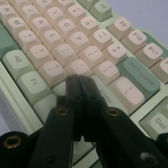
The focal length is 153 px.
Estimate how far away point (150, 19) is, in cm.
22.7
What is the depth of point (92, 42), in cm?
13.8
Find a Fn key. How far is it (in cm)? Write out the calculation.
Position in the image: (33, 84)
Opposite edges: (25, 74), (41, 98)
Size in pixels = √((41 − 25)² + (98 − 74)²) = 29 px
Actual size ≈ 2.2 cm
Depth = focal length × actual size / size in pixels = 153 × 2.2 / 29 = 11.6 cm
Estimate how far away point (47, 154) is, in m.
0.050
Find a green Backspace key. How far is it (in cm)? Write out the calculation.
Position in the image: (138, 74)
Opposite edges: (123, 61), (154, 93)
Size in pixels = √((154 − 123)² + (93 − 61)²) = 45 px
Actual size ≈ 3.5 cm
Depth = focal length × actual size / size in pixels = 153 × 3.5 / 45 = 11.9 cm
